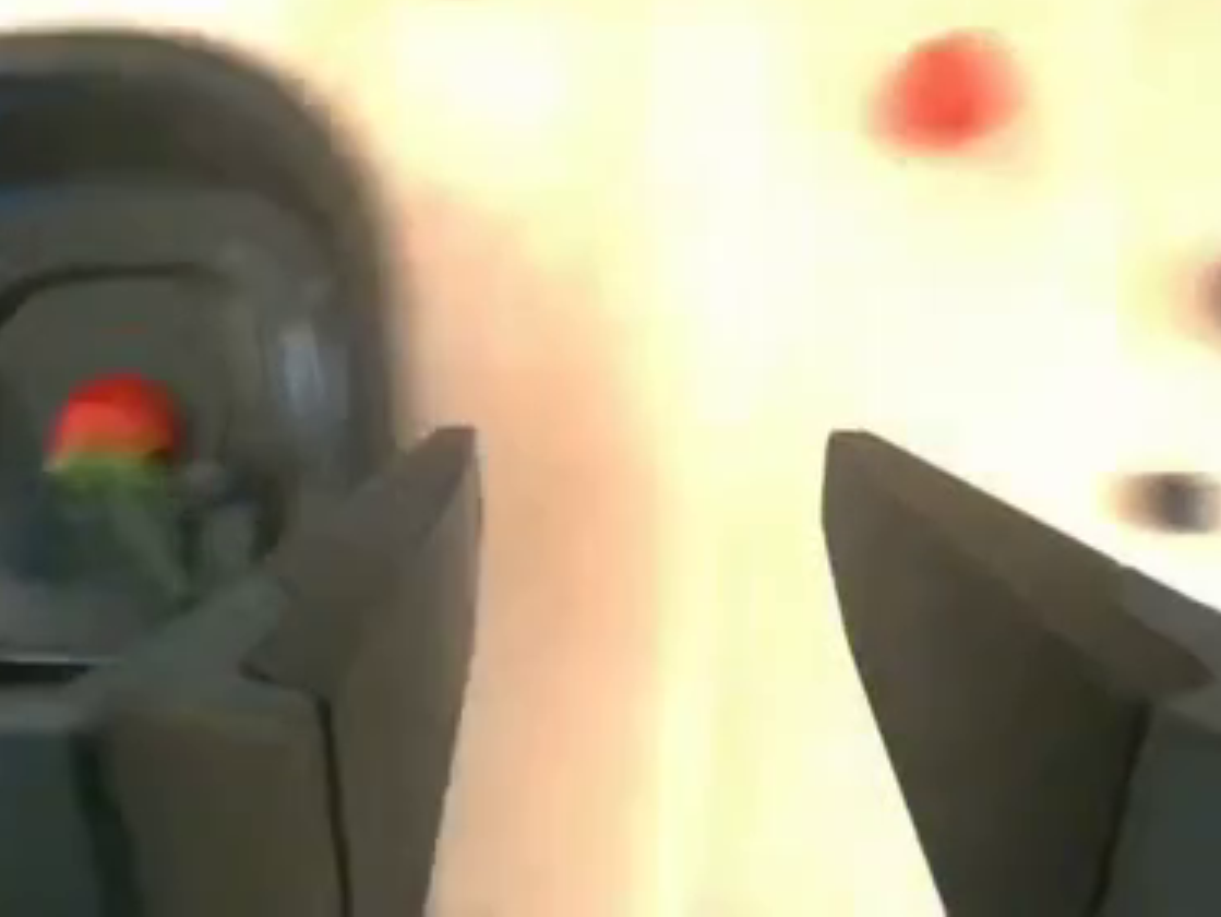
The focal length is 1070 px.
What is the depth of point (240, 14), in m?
0.270
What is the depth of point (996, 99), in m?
0.260
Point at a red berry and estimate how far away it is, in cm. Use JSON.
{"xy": [950, 86], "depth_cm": 25.0}
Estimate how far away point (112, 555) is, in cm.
25.1
